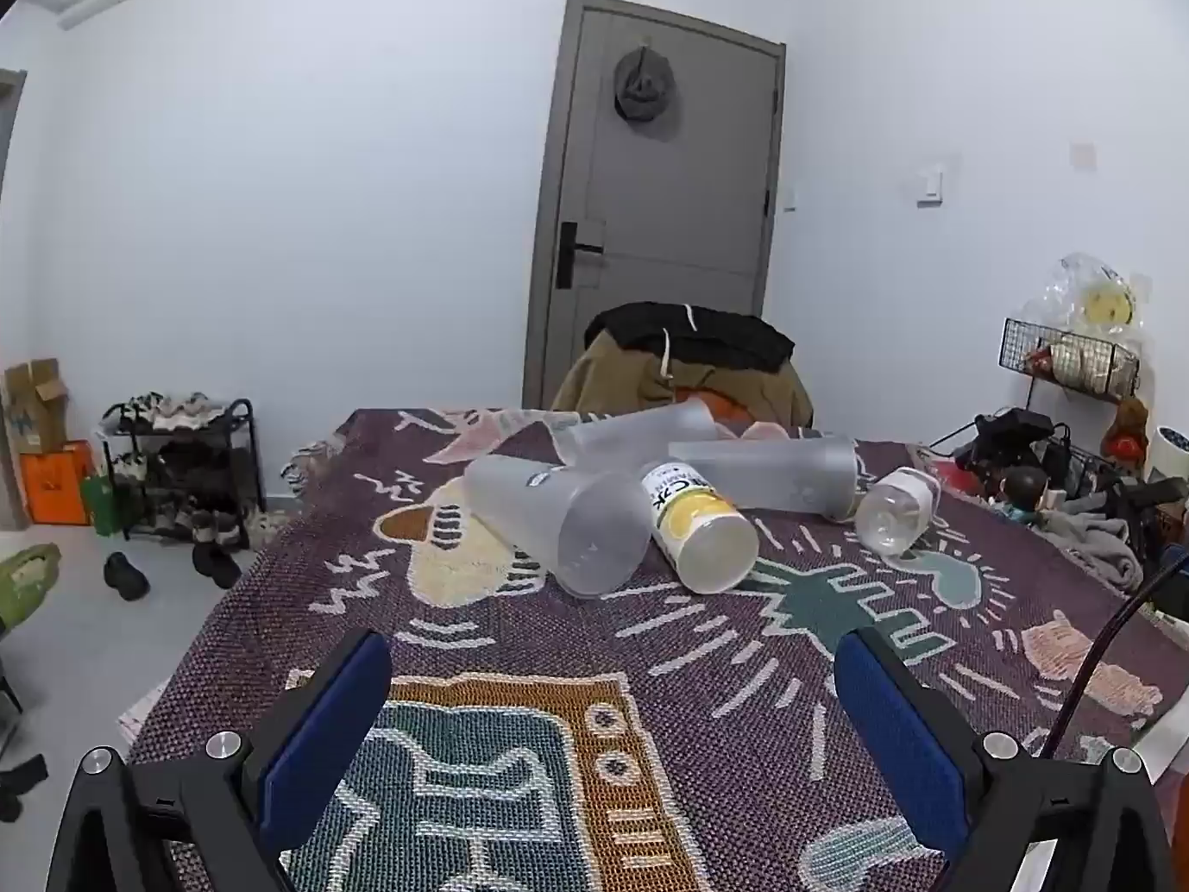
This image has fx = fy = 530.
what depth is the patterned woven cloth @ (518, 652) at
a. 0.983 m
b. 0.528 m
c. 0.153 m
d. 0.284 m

d

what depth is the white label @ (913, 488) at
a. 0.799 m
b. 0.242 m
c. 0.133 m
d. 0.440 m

d

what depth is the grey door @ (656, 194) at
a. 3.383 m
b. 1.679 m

b

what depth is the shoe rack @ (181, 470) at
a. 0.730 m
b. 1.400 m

b

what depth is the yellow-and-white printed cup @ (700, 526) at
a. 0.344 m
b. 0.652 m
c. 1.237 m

a

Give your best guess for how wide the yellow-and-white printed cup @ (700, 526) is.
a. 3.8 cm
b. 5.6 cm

b

